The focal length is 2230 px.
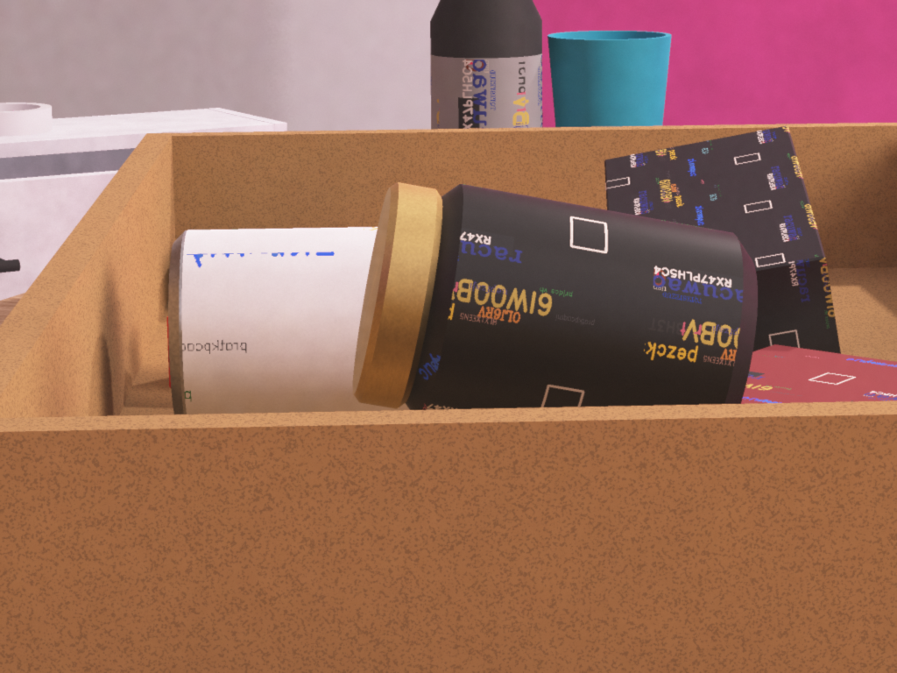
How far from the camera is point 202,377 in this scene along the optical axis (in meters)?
0.775

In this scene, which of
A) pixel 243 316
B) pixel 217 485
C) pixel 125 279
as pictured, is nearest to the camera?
pixel 217 485

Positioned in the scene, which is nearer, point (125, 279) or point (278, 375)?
point (278, 375)

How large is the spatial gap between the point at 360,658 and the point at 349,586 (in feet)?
0.061

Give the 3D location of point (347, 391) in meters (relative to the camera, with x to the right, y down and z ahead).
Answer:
(-0.035, 0.019, 0.780)

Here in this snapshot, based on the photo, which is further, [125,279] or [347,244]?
[125,279]

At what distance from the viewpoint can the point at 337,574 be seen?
21.21 inches

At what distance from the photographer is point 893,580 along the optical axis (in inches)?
21.46

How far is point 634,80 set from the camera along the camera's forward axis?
1.185 metres

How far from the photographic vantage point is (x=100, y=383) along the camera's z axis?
0.780 meters

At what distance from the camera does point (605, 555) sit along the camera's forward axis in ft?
1.774

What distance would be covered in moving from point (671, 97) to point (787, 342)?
703mm

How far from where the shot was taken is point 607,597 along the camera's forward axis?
0.543 metres

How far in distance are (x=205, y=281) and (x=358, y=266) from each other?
0.176 ft

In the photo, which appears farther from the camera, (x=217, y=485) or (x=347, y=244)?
(x=347, y=244)

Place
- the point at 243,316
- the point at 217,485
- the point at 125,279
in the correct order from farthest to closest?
the point at 125,279 → the point at 243,316 → the point at 217,485

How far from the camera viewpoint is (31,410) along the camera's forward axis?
616 millimetres

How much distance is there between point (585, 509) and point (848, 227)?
618 millimetres

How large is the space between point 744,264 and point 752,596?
120 millimetres

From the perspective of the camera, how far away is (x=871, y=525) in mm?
542

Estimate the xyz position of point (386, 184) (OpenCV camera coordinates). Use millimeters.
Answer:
(-31, -76, 1110)

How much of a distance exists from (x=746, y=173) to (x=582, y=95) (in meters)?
0.276

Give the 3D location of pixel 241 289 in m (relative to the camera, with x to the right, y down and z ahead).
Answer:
(-0.072, -0.016, 0.775)
